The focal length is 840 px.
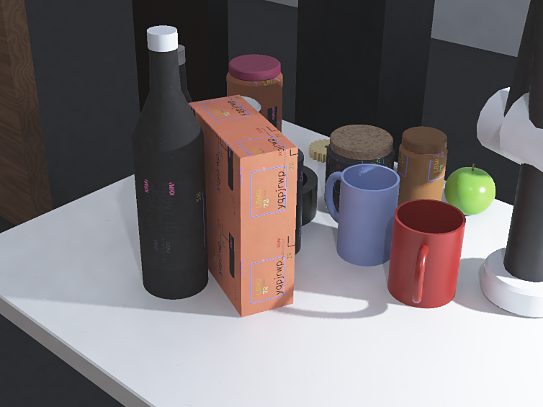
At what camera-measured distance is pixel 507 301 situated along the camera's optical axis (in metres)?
0.921

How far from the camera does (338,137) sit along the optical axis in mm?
1084

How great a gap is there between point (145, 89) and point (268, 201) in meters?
1.799

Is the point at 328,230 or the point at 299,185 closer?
the point at 299,185

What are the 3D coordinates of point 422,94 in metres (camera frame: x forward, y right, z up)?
(2.831, 0.512, 0.369)

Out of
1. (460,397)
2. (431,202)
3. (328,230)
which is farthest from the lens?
(328,230)

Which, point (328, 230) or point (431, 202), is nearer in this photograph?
point (431, 202)

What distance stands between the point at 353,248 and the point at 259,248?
0.531ft

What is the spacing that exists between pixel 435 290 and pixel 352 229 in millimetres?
125

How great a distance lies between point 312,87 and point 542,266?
194.5cm

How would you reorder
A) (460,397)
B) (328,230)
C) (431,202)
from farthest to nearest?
(328,230) > (431,202) > (460,397)

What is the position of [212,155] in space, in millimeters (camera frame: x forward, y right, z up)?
(897, -64, 51)

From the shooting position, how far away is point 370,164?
39.86 inches

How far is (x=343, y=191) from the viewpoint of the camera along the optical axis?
0.978 metres

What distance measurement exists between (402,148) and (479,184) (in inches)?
4.38

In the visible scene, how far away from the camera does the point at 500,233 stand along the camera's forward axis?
3.522 ft

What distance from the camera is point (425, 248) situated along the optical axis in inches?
34.91

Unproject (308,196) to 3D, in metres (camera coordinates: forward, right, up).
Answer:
(1.070, 0.048, 0.009)

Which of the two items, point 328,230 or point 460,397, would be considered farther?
point 328,230

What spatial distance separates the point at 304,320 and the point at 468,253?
24.8 centimetres

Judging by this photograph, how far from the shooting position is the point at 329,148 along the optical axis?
1.095m

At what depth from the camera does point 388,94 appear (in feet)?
8.743

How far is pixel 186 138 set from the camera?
0.856m
